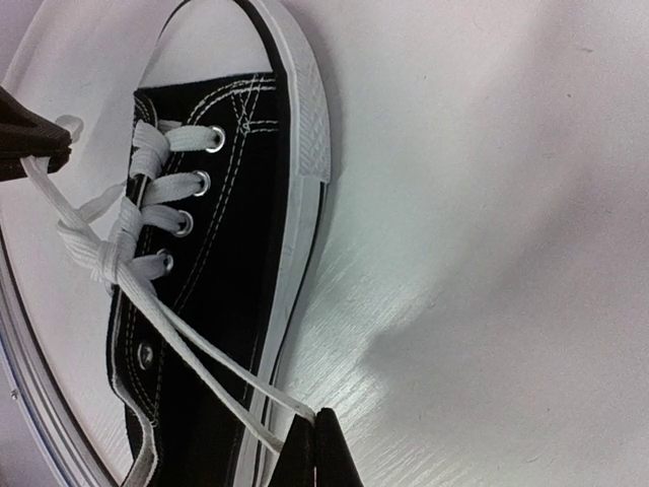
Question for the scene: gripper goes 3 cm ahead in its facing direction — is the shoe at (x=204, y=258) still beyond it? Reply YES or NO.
YES
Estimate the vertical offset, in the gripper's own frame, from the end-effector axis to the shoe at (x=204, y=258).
up by 3.1 cm
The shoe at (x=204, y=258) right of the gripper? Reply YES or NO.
NO
